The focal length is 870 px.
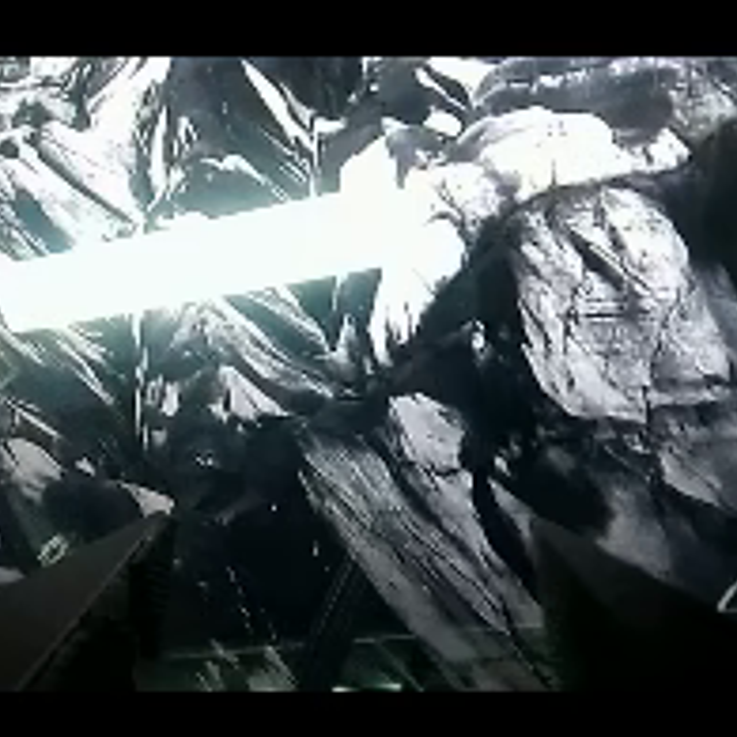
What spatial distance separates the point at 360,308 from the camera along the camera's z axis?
0.315 meters

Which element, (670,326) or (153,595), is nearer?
(153,595)

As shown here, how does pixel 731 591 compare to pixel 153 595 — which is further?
pixel 731 591

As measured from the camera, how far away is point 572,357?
30.4 cm

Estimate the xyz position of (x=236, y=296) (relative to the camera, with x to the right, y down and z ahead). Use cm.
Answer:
(-5.0, -2.7, 32.5)

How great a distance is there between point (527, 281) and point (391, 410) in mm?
71

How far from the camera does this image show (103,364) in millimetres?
351

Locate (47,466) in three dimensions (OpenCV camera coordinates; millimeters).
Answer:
(-143, 44, 379)

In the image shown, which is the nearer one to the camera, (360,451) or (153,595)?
(153,595)

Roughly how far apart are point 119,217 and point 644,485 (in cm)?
21.7

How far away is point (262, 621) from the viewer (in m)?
0.384

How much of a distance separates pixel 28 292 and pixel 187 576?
14.2cm

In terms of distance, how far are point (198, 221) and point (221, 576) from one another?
159mm

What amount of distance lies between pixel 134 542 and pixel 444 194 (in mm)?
185

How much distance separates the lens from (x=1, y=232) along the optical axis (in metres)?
0.338

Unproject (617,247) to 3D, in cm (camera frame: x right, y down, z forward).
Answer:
(8.0, -3.9, 28.7)

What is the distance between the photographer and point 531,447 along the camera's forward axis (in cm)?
32.1

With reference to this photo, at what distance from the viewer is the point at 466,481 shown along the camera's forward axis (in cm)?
33.3

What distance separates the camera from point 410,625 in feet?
1.200

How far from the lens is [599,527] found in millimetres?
327

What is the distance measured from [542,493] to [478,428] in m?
0.035
